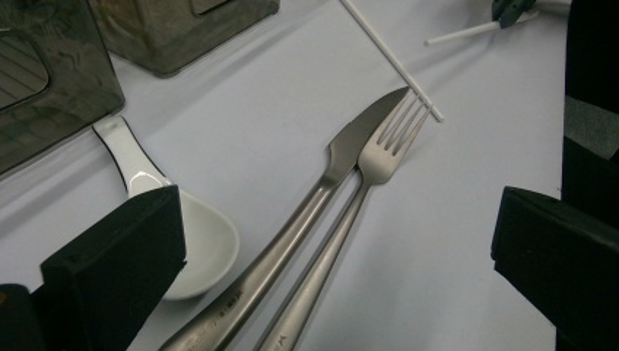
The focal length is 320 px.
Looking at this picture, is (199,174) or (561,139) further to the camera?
(561,139)

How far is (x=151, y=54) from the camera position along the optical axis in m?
0.211

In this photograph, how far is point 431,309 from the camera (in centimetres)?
14.4

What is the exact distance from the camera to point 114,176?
0.555 feet

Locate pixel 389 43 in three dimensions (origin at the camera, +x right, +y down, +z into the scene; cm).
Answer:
(7.3, -12.2, 29.1)

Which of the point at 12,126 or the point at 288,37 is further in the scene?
the point at 288,37

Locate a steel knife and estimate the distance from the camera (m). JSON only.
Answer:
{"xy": [321, 190], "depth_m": 0.174}

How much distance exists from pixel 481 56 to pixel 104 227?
0.331 meters

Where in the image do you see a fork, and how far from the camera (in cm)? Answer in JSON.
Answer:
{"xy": [365, 183], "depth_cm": 18.0}

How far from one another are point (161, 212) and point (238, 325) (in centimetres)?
7.8

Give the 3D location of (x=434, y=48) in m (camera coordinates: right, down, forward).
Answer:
(0.116, -0.118, 0.294)

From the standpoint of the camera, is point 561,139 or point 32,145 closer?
point 32,145

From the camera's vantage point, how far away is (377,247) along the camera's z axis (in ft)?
0.527

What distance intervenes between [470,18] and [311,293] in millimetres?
350

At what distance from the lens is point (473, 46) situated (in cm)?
30.6

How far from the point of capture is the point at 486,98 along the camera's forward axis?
0.253 m

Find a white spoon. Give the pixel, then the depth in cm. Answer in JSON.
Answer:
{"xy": [197, 242], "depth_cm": 14.9}

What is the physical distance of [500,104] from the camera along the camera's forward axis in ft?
0.822

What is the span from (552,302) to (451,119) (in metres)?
0.184

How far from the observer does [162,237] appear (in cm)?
7.3
